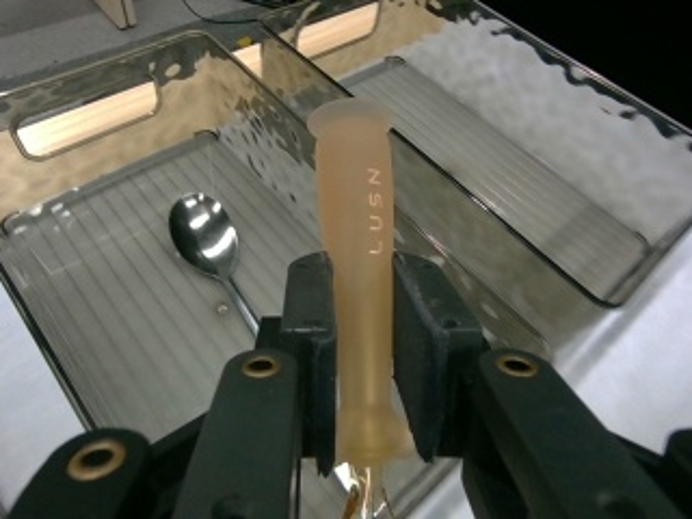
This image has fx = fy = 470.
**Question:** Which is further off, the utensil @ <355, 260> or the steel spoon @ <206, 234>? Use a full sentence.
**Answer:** Given the utensil @ <355, 260> and the steel spoon @ <206, 234>, the farther one from the lens is the steel spoon.

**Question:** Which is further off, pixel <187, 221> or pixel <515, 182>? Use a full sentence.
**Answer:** Given pixel <187, 221> and pixel <515, 182>, the farther one from the lens is pixel <515, 182>.

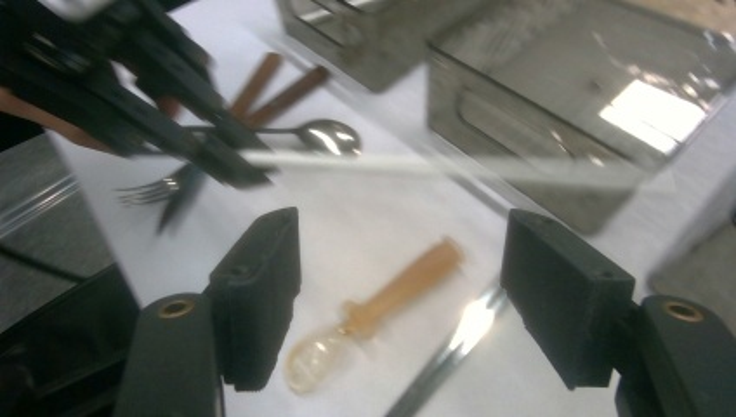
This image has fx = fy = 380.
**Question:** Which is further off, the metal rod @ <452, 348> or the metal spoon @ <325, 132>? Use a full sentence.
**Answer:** Given the metal rod @ <452, 348> and the metal spoon @ <325, 132>, the farther one from the lens is the metal spoon.

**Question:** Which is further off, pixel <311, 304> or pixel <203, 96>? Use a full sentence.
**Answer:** Given pixel <311, 304> and pixel <203, 96>, the farther one from the lens is pixel <311, 304>.

